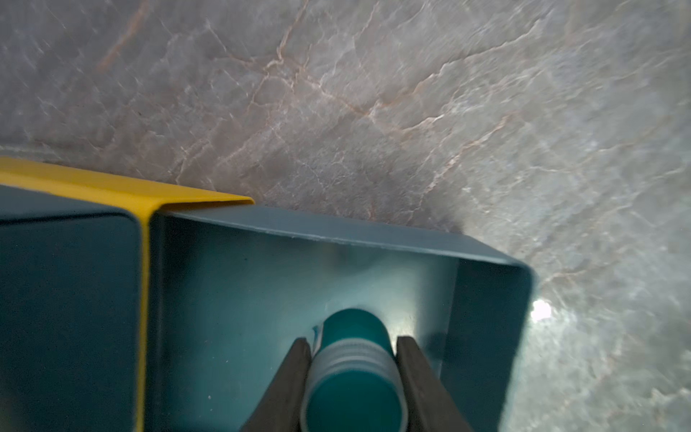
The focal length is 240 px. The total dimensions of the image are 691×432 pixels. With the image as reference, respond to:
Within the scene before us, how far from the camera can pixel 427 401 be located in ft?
0.209

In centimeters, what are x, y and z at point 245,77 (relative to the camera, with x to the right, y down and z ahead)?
(-6.6, -8.1, 15.5)

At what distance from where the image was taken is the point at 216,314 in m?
0.170

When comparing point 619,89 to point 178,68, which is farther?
point 178,68

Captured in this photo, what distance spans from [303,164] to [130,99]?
134 mm

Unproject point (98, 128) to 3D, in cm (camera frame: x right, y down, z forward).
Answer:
(-18.2, -5.8, 17.6)

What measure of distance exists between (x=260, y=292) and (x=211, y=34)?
0.529ft

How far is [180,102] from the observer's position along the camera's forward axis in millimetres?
164

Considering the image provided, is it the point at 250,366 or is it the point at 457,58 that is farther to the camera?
the point at 250,366

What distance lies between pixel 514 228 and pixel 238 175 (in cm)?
17.1

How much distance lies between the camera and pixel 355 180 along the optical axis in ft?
0.488

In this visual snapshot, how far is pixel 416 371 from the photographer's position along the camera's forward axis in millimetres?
74

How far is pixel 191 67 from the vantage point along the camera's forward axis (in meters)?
0.160

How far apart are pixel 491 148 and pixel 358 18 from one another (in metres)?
0.103

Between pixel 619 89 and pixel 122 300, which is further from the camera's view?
pixel 619 89

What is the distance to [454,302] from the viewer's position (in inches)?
5.57

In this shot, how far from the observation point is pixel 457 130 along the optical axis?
137 mm

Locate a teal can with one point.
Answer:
(352, 378)
